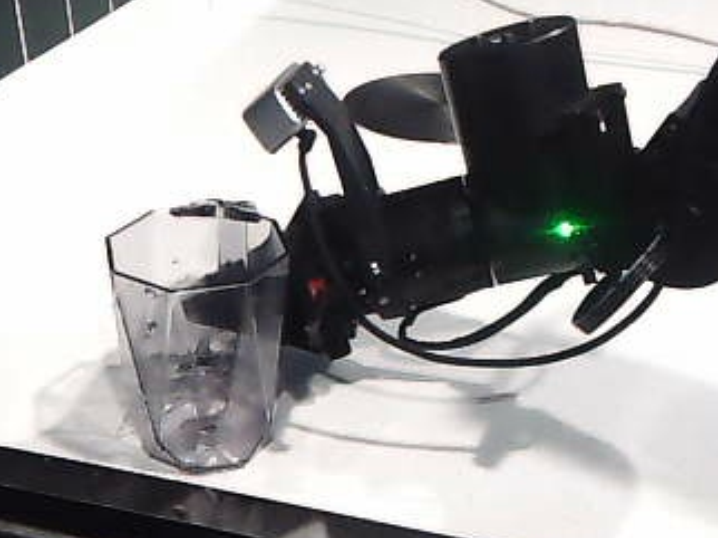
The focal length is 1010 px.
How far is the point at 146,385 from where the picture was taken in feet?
1.439

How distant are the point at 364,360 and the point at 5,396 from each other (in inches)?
7.42

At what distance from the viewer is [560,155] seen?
450 millimetres

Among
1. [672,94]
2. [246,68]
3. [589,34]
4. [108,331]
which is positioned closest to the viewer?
[108,331]

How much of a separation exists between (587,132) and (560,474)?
0.155m

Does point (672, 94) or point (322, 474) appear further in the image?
point (672, 94)

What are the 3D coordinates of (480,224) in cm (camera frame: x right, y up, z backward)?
(5.6, 2.1, -47.3)

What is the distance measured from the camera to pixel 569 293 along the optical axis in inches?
24.08

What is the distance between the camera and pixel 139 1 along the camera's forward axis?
0.949 meters

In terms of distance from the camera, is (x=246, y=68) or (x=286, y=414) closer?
(x=286, y=414)

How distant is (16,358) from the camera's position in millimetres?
536

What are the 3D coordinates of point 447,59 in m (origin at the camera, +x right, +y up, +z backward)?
(0.039, 0.094, -0.460)

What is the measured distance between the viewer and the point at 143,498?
1.430ft

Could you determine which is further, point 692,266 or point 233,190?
point 233,190

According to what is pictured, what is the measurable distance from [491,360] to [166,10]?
1.993 ft

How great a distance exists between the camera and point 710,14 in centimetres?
113.1

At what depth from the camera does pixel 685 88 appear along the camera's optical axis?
3.030ft

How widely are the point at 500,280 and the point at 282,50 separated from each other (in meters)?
0.596

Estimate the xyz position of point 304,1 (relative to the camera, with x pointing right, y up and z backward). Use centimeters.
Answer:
(-6.4, 31.2, -118.3)

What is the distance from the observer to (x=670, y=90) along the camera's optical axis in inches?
36.14

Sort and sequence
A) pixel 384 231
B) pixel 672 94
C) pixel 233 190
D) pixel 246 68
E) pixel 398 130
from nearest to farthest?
1. pixel 384 231
2. pixel 233 190
3. pixel 398 130
4. pixel 672 94
5. pixel 246 68

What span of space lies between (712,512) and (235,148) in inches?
18.58

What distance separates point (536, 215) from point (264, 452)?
0.550ft
